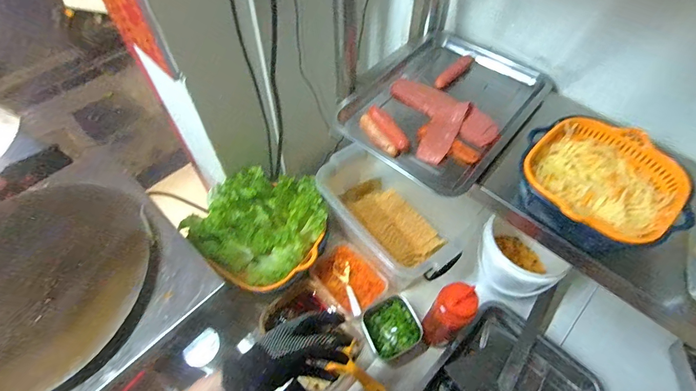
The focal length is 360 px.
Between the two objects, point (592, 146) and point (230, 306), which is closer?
point (592, 146)

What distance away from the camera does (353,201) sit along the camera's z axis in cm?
92.2

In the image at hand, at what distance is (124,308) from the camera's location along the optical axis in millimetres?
580

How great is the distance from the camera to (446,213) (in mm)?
862

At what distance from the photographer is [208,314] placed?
27.44 inches

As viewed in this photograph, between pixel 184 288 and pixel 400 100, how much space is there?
510 mm

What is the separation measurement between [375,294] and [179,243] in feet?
1.330

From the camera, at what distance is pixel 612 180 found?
489mm

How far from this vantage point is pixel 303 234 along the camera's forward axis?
0.813m

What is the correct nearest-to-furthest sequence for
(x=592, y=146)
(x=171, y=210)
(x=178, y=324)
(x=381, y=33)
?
(x=592, y=146) < (x=178, y=324) < (x=381, y=33) < (x=171, y=210)

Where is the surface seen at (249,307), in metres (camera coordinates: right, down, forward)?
(-0.199, 0.226, 0.735)

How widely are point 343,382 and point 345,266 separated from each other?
9.42 inches

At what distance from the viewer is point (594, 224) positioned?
0.437 meters

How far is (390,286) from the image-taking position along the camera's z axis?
781mm

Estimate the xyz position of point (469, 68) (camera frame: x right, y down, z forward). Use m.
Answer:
(0.240, -0.251, 0.723)

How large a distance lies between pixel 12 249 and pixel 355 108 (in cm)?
65.1

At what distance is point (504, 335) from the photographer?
0.744m

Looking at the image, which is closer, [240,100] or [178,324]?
[178,324]

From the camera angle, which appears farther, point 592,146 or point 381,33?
point 381,33

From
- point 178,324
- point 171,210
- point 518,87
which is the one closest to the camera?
point 178,324

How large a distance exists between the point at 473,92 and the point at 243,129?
1.727ft

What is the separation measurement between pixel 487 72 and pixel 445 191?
1.014 ft

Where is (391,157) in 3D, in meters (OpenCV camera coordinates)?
(0.071, -0.061, 0.595)
